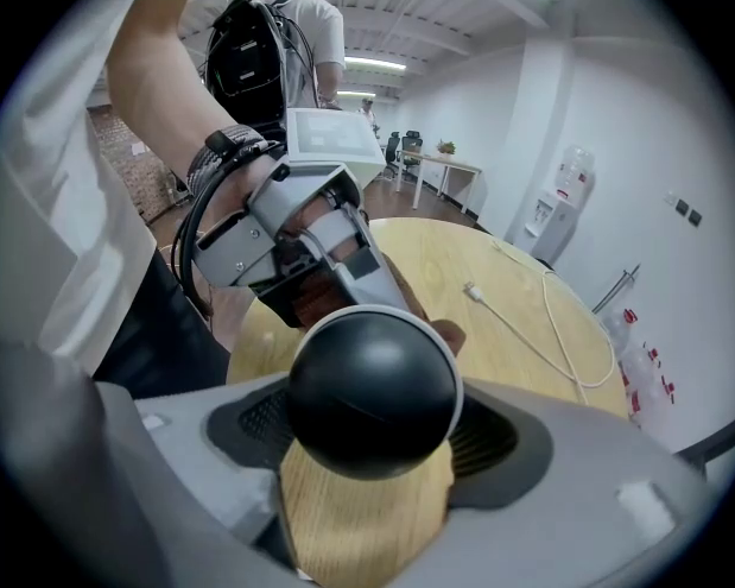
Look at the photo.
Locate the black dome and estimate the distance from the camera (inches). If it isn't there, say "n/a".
(372, 387), 3.0 in

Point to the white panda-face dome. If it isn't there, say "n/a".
n/a

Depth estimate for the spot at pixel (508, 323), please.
About 7.4 in

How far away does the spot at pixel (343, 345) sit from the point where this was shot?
About 3.4 in

